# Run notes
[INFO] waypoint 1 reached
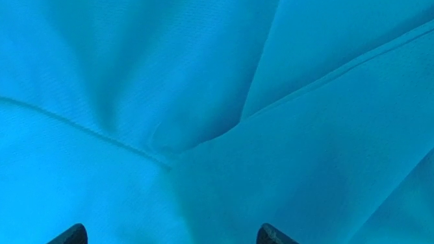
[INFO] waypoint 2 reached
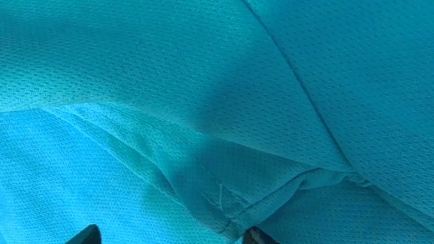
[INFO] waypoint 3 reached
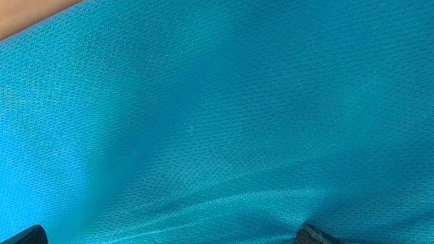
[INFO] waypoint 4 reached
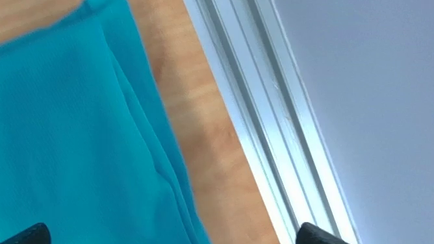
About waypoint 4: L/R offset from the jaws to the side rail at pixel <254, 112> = right by 4 centimetres
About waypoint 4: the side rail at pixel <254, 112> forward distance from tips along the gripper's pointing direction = 8 centimetres
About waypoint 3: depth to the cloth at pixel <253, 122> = 13 centimetres
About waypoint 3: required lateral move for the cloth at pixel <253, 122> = right
